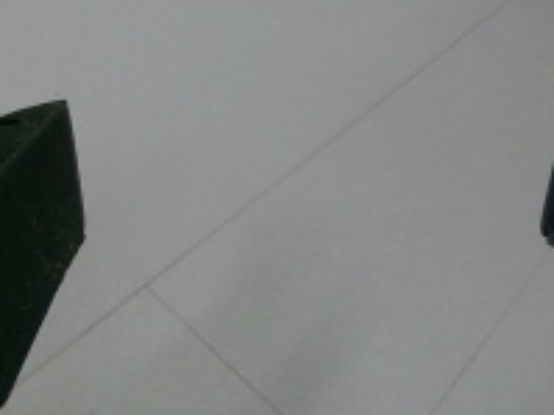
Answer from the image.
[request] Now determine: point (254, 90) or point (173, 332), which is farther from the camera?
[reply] point (254, 90)
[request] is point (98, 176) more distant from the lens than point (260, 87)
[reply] no
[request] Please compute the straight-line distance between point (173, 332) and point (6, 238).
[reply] ~11.2 centimetres
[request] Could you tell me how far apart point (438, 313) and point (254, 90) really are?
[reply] ~12.0 centimetres
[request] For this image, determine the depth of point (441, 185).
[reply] ~23.9 centimetres
